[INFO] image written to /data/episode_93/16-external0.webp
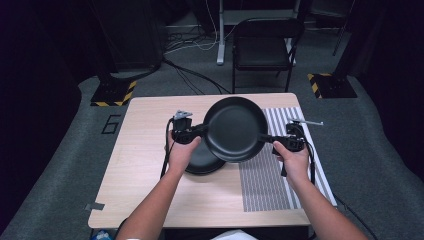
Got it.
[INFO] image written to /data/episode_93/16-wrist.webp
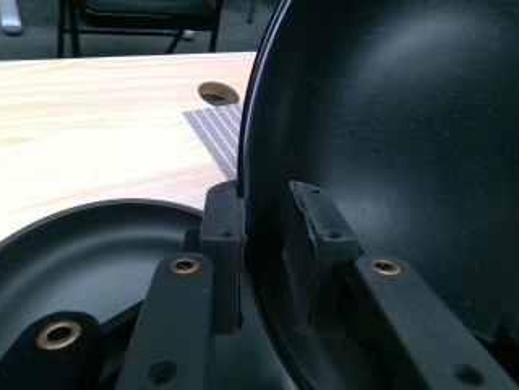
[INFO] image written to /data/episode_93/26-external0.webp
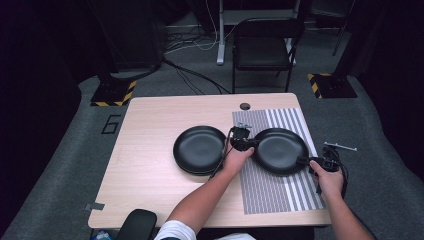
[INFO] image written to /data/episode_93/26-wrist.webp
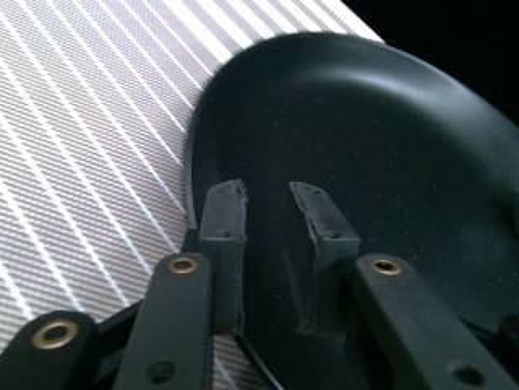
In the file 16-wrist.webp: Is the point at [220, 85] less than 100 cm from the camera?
yes
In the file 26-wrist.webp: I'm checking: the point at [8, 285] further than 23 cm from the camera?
no
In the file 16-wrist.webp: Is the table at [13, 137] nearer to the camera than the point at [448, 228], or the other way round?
the point at [448, 228]
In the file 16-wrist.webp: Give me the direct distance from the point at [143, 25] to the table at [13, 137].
83.3 cm
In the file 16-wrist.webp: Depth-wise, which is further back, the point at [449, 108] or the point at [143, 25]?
the point at [143, 25]
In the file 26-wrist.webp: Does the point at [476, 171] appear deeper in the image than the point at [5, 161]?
yes
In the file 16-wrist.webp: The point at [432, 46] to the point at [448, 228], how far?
7.8 cm
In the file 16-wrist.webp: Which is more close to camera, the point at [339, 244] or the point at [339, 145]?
the point at [339, 244]
